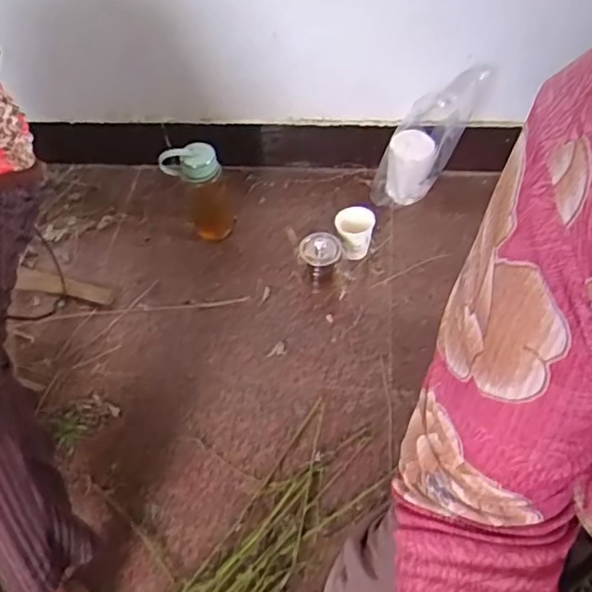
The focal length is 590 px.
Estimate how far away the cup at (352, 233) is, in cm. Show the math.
Opposite edges: (354, 206), (354, 260)
True size ≈ 10.5 cm
Apparent size = 260 - 206 = 54 px
Distance = focal length × true size / apparent size = 590 × 10.5 / 54 = 114.7 cm
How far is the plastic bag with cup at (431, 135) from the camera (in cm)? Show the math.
Opposite edges: (470, 67), (396, 206)
True size ≈ 30.0 cm
Apparent size = √((470 - 396)² + (206 - 67)²) = 157 px
Distance = focal length × true size / apparent size = 590 × 30.0 / 157 = 112.7 cm
